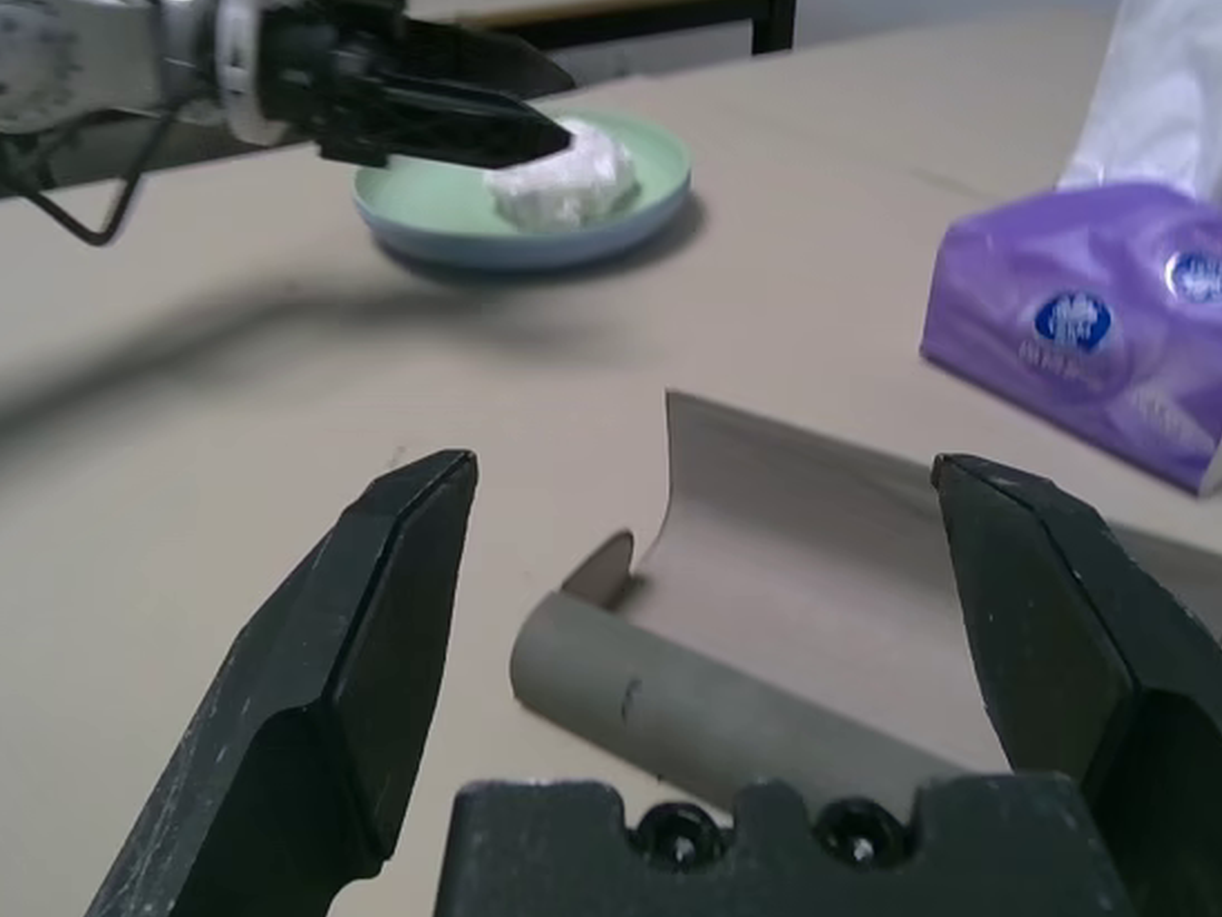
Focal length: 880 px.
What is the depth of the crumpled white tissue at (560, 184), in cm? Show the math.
True size ≈ 7.6 cm
Edge pixels: (507, 220), (621, 145)
Size in pixels = √((621 − 507)² + (220 − 145)²) = 136 px
Distance from the camera = focal length × true size ÷ size in pixels = 880 × 7.6 ÷ 136 = 49.2 cm
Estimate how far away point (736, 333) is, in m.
0.39
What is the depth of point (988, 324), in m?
0.33
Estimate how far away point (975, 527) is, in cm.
11.1
